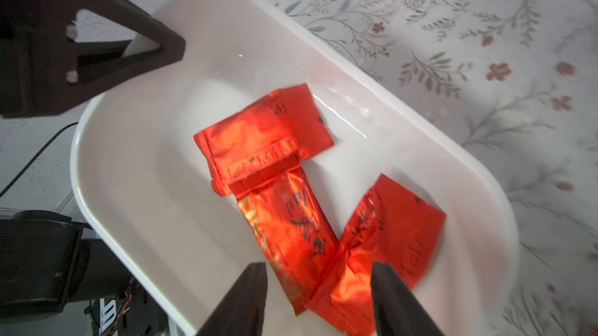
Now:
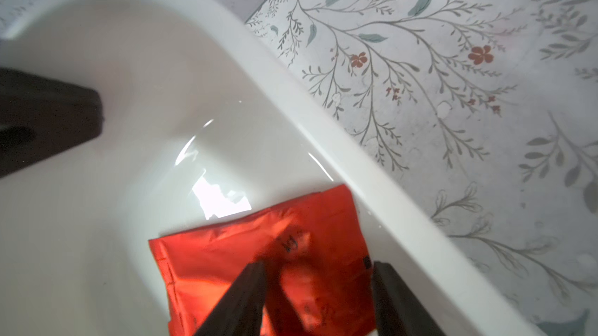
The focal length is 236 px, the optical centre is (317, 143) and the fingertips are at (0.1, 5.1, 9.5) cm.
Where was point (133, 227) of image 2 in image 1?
[181, 138]
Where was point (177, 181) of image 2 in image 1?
[209, 103]
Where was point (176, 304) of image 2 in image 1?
[214, 166]
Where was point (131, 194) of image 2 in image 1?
[180, 116]
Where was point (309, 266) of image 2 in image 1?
[288, 120]
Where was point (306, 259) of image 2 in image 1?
[286, 117]
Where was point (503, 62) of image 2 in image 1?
[389, 29]
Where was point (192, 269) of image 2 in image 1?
[221, 142]
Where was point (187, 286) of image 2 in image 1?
[220, 152]
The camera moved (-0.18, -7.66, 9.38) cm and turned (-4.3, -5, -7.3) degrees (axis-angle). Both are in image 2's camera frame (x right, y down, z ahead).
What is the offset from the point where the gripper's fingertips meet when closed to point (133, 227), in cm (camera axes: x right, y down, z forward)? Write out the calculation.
Same point in image 1: (181, 138)
Lens distortion: small
With the camera's turn undone = (181, 138) rotated by (4.3, 5, 7.3) degrees = (209, 106)
Parallax in y = 106 − 227 = -121 px
Pixels from centre = 106 − 143 = -37 px
Depth = (focal length × move down − pixels from centre × move ahead) / parallax = (236 × (-7.66) − (-37) × 9.38) / (-121) = (-1807.76 − (-347.06)) / (-121) = -1460.7 / (-121) = 12.1 cm
Right of the camera ≈ -9.5 cm
Down from the camera ≈ 4.0 cm
From the fingertips = (right, down, depth) − fingertips = (-9.5, 4.0, 12.1) − (0.1, 5.1, 9.5) = (-9.6, -1.1, 2.6) cm
Between the fingers? no
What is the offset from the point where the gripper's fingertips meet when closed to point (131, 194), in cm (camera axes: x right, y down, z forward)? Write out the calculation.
Same point in image 1: (180, 116)
Lens distortion: small
With the camera's turn undone = (180, 116) rotated by (4.3, 5, 7.3) degrees = (210, 84)
Parallax in y = 84 − 194 = -110 px
Pixels from centre = 84 − 143 = -59 px
Depth = (focal length × move down − pixels from centre × move ahead) / parallax = (236 × (-7.66) − (-59) × 9.38) / (-110) = (-1807.76 − (-553.42)) / (-110) = -1254.34 / (-110) = 11.4 cm
Right of the camera ≈ -9.0 cm
Down from the camera ≈ 2.3 cm
From the fingertips = (right, down, depth) − fingertips = (-9.0, 2.3, 11.4) − (0.1, 5.1, 9.5) = (-9.1, -2.8, 1.9) cm
Between the fingers? no
